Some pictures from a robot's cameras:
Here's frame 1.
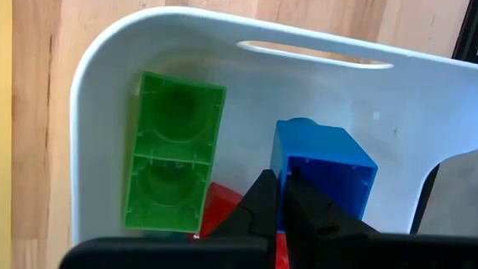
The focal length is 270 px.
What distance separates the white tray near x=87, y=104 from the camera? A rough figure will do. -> The white tray near x=87, y=104 sits about 7 centimeters away.
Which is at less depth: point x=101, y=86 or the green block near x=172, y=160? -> Point x=101, y=86.
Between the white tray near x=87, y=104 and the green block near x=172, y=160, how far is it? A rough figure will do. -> Looks like 4 centimeters.
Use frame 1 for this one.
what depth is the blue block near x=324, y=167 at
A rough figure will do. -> 10 centimeters.
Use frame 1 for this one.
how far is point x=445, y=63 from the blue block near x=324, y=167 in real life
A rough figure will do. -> My estimate is 5 centimeters.
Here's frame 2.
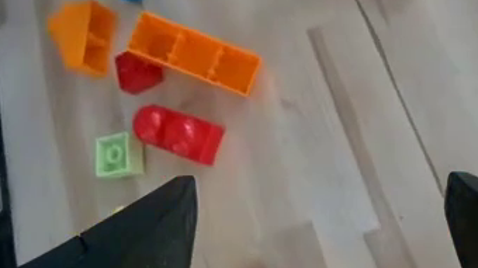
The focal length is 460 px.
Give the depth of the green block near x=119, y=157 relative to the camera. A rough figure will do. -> I'd estimate 38 centimeters.
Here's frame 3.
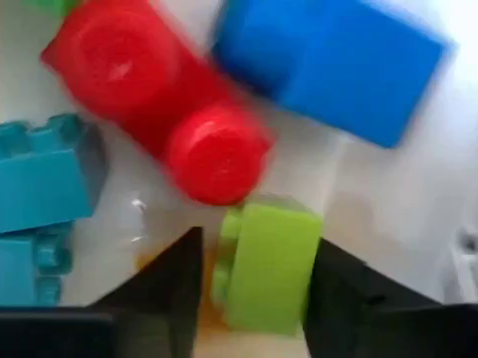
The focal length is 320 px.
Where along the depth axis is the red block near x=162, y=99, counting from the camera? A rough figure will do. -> The red block near x=162, y=99 sits about 7 centimeters away.
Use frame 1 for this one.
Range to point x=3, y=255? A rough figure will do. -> 14 centimeters, roughly.
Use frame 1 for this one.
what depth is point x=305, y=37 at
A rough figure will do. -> Close to 7 centimeters.
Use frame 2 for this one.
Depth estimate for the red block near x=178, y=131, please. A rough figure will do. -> That's 34 centimeters.
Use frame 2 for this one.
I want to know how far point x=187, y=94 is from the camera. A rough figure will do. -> 39 centimeters.
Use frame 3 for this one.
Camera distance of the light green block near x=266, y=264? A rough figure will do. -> It's about 8 centimeters away.
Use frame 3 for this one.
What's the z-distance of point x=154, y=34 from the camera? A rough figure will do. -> That's 6 centimeters.
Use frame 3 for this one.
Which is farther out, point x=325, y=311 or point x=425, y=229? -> It would be point x=425, y=229.
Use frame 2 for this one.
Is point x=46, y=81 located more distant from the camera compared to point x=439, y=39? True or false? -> true
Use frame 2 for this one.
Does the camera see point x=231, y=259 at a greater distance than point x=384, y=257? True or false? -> true
